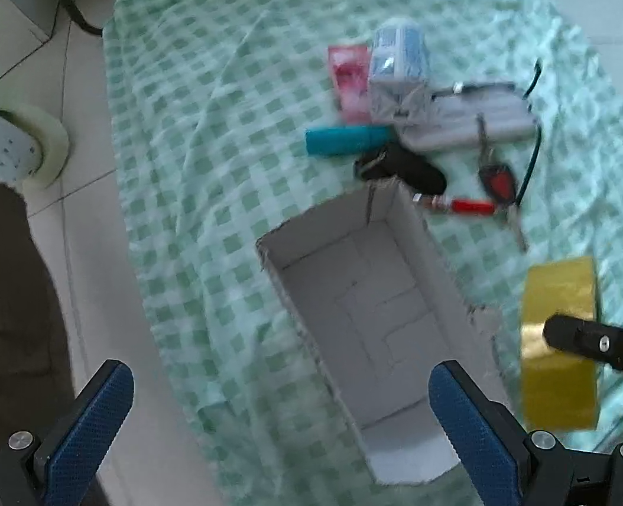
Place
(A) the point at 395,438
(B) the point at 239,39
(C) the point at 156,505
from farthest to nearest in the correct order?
(B) the point at 239,39
(C) the point at 156,505
(A) the point at 395,438

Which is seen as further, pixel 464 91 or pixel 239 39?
pixel 239 39

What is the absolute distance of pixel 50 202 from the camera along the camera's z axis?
340 mm

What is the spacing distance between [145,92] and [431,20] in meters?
0.328

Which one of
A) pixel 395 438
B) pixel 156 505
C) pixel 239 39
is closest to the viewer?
pixel 395 438

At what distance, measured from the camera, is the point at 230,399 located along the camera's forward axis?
26.6cm

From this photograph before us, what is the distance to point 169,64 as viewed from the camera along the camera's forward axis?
1.145ft

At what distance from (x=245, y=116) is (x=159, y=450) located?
1.059ft

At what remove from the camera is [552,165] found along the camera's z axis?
0.933 ft

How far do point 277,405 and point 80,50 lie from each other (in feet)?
1.741

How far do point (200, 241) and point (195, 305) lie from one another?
0.182 ft

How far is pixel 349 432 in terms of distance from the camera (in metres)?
0.261

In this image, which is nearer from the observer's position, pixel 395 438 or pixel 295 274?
pixel 395 438

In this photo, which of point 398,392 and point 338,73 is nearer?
point 398,392

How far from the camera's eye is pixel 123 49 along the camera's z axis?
14.38 inches

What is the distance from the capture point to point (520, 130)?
28.4cm

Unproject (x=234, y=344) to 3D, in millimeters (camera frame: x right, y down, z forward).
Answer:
(-60, 73, 279)

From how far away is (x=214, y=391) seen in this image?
26.9 centimetres

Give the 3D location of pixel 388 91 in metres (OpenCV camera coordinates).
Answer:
(0.059, -0.119, 0.250)

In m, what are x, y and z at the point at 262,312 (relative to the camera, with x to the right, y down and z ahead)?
(-0.039, 0.048, 0.287)

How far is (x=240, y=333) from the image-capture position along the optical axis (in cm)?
28.2

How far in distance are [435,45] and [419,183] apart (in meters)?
0.171

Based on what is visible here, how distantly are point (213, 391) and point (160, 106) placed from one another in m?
0.285
